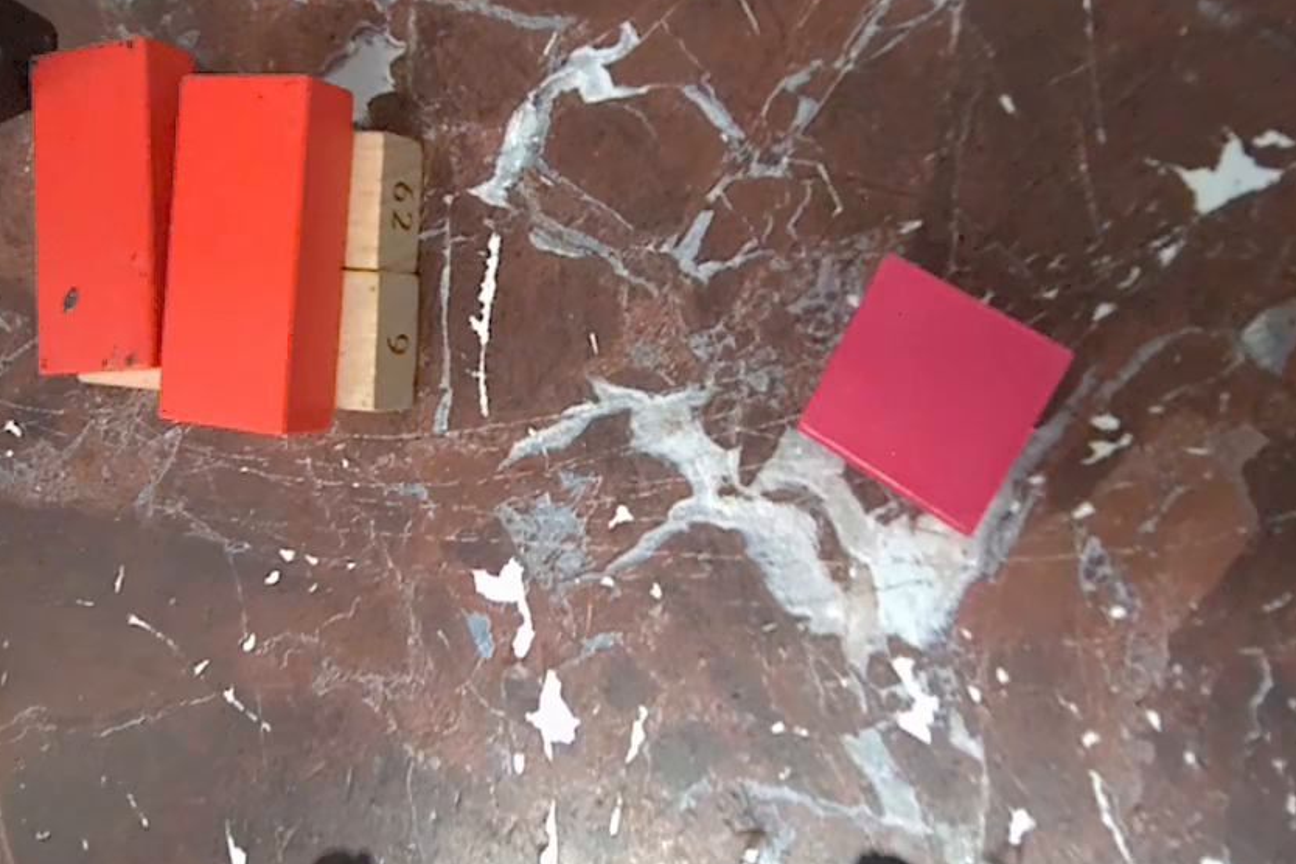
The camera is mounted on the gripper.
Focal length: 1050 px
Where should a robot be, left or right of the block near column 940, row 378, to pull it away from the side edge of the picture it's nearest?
left
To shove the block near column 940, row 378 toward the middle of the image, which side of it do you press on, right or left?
right
